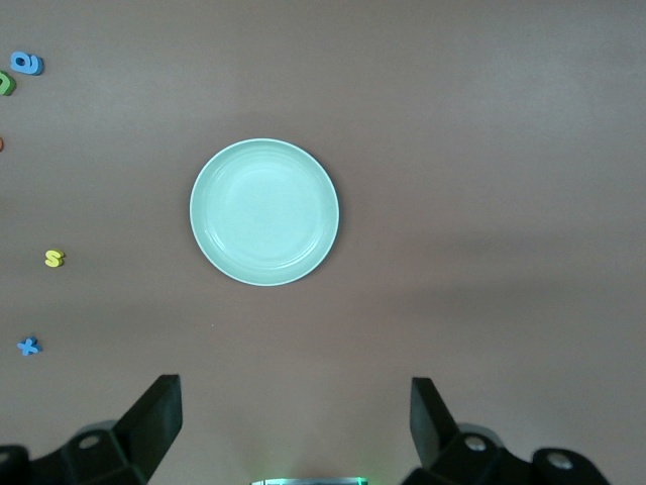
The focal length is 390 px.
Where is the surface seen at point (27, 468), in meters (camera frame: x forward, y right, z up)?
(0.102, -0.078, -0.059)

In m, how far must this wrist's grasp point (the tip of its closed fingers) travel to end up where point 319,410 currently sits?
0.503

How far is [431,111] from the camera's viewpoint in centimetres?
51.8

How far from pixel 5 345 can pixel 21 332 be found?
3.4 centimetres

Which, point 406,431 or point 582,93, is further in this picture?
point 406,431

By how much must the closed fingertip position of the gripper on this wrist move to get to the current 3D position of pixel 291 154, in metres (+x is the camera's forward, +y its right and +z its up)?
(0.350, -0.034, 0.178)

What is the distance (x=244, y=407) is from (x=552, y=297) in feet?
1.655

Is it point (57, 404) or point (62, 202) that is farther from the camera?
point (57, 404)

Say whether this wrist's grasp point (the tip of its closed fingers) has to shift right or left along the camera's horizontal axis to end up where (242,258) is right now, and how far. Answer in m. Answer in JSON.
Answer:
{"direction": "left", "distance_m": 0.106}

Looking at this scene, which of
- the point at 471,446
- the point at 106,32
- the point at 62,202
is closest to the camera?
the point at 471,446

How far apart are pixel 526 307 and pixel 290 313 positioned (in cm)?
35.5

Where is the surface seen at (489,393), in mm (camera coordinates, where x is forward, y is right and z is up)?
(619, 261, -238)

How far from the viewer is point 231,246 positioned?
1.803 feet

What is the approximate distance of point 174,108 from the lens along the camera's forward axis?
0.513m

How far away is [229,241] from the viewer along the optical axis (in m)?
0.548

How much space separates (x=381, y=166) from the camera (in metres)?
0.534

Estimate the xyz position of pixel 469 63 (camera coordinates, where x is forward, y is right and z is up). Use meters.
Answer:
(0.505, 0.188, 0.235)

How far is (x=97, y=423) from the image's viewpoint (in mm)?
623

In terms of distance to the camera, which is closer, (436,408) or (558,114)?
(436,408)

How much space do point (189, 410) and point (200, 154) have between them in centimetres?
40.2

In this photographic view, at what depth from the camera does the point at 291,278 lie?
21.52 inches

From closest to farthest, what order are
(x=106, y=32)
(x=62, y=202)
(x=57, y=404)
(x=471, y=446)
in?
(x=471, y=446) → (x=106, y=32) → (x=62, y=202) → (x=57, y=404)

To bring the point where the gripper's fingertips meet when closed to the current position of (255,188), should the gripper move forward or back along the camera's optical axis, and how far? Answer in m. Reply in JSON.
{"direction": "forward", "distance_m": 0.370}

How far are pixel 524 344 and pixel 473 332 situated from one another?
0.083 m

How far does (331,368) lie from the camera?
0.605 meters

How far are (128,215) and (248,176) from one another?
181 mm

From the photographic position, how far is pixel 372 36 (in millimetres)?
496
